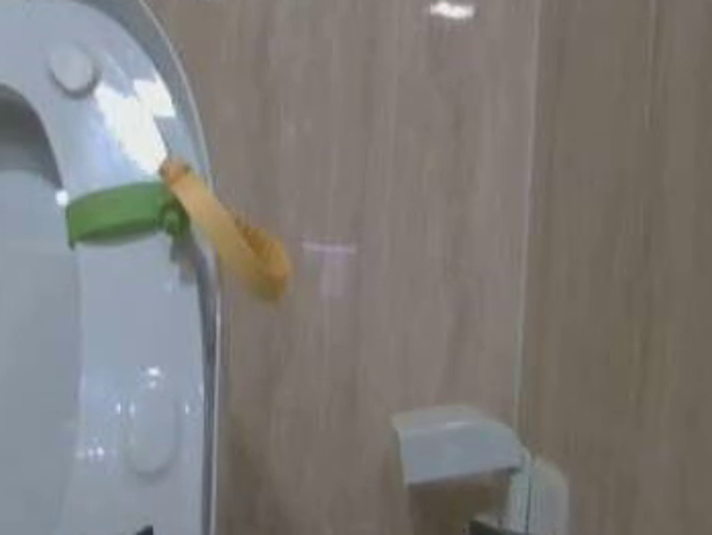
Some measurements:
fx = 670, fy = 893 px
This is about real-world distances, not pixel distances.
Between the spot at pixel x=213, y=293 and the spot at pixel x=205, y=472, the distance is 8 cm.
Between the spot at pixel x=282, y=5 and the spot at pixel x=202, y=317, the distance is 43 cm.
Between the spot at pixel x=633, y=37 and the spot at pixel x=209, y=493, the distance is 47 cm.
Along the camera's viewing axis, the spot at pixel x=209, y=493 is 34 cm out.
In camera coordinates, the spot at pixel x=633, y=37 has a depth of 60 cm.
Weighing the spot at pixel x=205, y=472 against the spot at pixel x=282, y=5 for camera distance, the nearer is the spot at pixel x=205, y=472.
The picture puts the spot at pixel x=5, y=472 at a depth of 42 cm.
